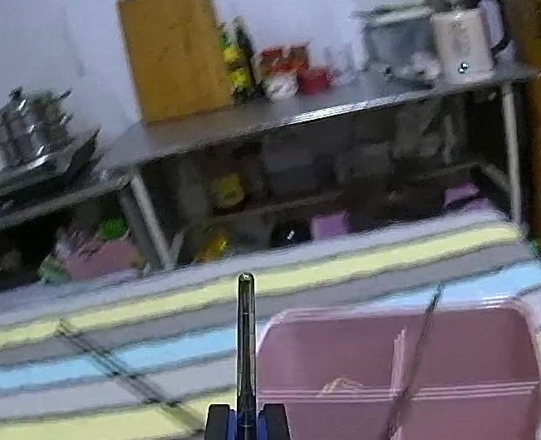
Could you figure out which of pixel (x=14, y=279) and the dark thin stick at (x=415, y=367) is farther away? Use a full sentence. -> Of pixel (x=14, y=279) and the dark thin stick at (x=415, y=367), the more remote from the camera is pixel (x=14, y=279).
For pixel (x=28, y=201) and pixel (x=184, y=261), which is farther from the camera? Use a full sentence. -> Of pixel (x=28, y=201) and pixel (x=184, y=261), the one with the larger depth is pixel (x=184, y=261).
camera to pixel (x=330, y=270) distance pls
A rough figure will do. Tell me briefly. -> The depth at pixel (x=330, y=270) is 59 cm.
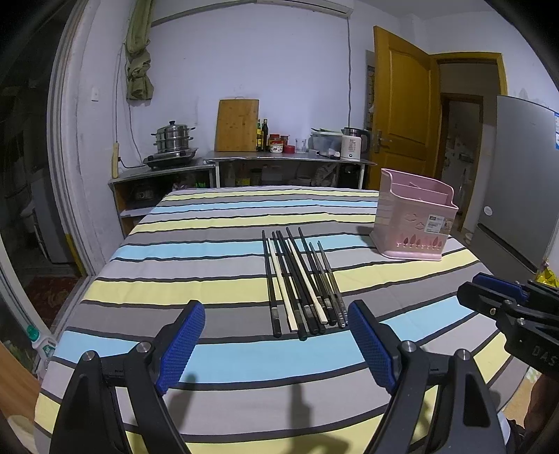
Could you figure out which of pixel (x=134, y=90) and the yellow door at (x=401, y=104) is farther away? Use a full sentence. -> Of pixel (x=134, y=90) and the yellow door at (x=401, y=104), the more remote from the camera is the yellow door at (x=401, y=104).
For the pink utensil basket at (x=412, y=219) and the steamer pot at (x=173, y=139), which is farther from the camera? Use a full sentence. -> Of the pink utensil basket at (x=412, y=219) and the steamer pot at (x=173, y=139), the one with the larger depth is the steamer pot.
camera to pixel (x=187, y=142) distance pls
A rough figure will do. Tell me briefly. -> The depth at pixel (x=187, y=142) is 126 cm.
